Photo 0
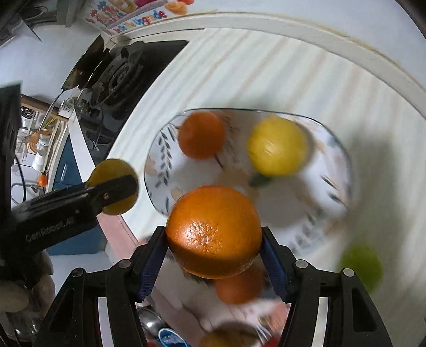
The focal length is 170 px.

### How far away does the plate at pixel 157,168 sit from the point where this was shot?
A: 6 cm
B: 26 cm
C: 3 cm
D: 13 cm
B

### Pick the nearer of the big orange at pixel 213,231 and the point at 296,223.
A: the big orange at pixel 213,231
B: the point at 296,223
A

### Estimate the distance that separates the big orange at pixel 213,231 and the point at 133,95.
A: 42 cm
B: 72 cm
A

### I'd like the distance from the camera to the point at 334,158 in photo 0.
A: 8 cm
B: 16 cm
B

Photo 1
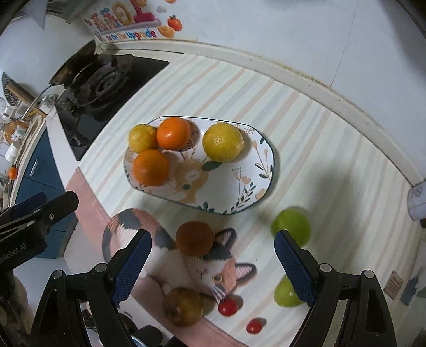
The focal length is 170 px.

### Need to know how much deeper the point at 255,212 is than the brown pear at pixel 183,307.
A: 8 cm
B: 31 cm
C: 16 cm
A

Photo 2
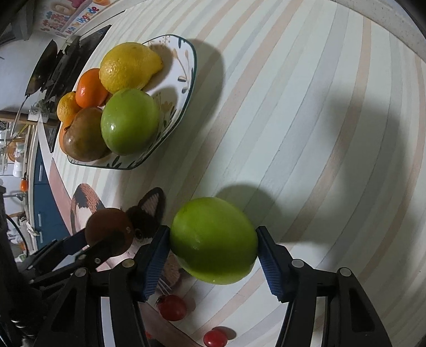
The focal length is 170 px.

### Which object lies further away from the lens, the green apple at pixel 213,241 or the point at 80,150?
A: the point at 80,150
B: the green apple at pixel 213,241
A

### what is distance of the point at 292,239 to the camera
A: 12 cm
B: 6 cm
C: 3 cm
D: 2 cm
A

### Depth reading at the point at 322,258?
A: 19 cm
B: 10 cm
B

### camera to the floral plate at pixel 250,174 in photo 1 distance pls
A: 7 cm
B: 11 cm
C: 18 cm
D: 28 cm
D

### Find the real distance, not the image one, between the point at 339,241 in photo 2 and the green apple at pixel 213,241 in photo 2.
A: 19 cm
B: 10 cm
B

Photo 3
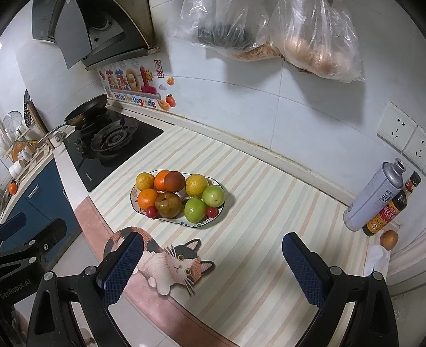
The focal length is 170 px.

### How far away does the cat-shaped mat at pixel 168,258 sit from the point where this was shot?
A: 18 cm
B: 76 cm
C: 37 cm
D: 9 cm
C

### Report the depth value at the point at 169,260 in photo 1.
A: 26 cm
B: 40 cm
A

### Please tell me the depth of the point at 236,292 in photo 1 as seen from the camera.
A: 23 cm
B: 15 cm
A

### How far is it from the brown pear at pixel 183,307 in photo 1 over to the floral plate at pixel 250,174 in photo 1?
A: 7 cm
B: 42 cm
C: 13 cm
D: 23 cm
D

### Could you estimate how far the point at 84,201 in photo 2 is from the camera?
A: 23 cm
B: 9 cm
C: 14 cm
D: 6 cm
A

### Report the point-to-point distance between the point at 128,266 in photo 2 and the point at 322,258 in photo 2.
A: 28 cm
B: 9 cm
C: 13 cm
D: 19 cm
C

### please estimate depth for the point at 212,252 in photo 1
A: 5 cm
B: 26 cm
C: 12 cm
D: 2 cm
B

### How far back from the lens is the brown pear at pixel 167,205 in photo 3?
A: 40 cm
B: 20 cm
A

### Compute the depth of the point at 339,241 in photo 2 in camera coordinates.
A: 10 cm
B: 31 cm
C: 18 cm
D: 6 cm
A

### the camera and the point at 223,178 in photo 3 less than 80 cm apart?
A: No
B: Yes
B

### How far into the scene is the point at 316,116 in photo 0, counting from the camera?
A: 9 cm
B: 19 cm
B

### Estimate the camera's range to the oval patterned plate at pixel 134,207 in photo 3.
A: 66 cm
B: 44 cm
B

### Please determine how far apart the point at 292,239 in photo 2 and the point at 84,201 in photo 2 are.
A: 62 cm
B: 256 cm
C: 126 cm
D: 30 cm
D

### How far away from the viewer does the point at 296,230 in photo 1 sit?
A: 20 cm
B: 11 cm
A

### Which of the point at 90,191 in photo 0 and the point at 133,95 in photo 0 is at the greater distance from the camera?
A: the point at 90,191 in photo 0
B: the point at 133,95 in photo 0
B

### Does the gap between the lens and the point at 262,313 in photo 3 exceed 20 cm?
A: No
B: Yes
B

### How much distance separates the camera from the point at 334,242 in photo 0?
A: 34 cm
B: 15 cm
B

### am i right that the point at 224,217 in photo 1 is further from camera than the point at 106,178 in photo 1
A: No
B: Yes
A

